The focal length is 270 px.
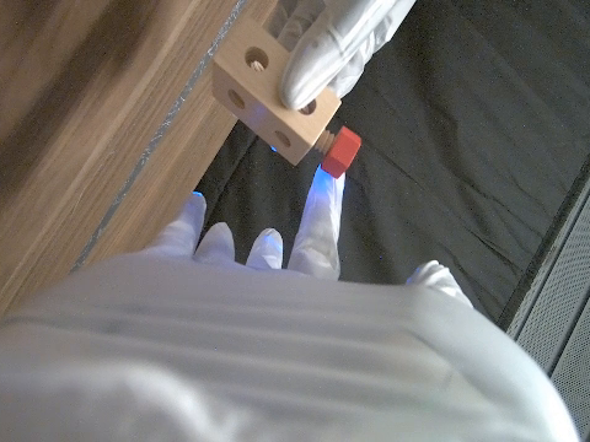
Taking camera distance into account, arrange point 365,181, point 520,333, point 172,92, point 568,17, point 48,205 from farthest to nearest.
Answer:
point 520,333, point 568,17, point 365,181, point 172,92, point 48,205

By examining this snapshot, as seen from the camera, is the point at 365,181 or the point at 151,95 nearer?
the point at 151,95

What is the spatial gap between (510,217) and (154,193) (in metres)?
0.814

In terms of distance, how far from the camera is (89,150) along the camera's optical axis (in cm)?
25.1

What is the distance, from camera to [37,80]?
0.577 feet

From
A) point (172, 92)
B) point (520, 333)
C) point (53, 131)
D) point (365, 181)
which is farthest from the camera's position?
point (520, 333)

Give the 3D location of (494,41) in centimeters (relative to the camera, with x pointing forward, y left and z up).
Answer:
(72.0, -49.4, 41.3)

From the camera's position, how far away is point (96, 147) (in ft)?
0.844

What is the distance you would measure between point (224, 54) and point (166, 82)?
20.2 cm

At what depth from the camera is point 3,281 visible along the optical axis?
23.4 centimetres

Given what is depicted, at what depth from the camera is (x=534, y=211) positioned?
2.367 ft

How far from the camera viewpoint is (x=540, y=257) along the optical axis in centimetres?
72.0

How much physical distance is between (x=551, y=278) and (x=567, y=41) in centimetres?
100.3

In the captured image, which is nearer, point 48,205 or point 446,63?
point 48,205

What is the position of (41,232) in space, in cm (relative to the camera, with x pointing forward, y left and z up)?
(24.6, 24.1, -1.0)

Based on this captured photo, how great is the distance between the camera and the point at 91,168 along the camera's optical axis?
0.871ft

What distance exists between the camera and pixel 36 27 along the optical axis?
0.161m

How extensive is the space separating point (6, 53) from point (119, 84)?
0.094m

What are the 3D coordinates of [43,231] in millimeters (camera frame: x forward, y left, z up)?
(249, 241, -9)

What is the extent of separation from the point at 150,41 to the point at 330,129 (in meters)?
0.457

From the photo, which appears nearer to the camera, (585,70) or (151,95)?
(151,95)

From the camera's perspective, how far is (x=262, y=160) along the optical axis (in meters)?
0.629

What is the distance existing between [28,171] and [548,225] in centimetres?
99.6
